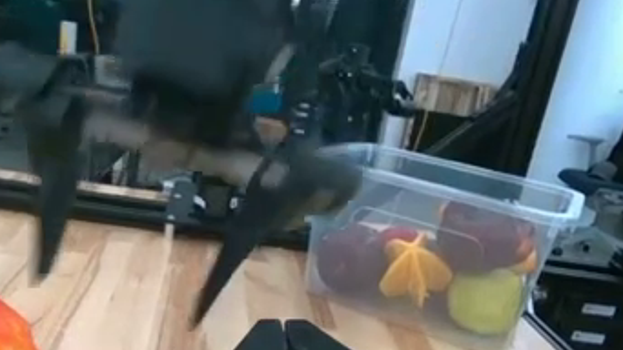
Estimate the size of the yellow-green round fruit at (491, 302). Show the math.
True span ≈ 6.4 cm
Edge pixels: (449, 302), (521, 302)
Span in the image = 521 − 449 = 72 px
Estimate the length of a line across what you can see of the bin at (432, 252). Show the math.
True span ≈ 21.7 cm
Edge pixels: (312, 222), (537, 274)
Span in the image = √((537 − 312)² + (274 − 222)²) = 231 px
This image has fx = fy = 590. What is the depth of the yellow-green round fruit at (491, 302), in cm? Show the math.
Distance from the camera = focal length × true span / span in the image = 590 × 6.4 / 72 = 52.4 cm
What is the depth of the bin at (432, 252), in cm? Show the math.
Distance from the camera = focal length × true span / span in the image = 590 × 21.7 / 231 = 55.4 cm
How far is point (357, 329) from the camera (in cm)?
57.8
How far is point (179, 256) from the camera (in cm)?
68.9
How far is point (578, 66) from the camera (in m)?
3.47
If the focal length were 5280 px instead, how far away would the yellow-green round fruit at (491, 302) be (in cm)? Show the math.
Distance from the camera = focal length × true span / span in the image = 5280 × 6.4 / 72 = 469.3 cm
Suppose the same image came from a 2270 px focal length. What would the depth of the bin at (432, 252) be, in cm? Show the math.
Distance from the camera = focal length × true span / span in the image = 2270 × 21.7 / 231 = 213.2 cm
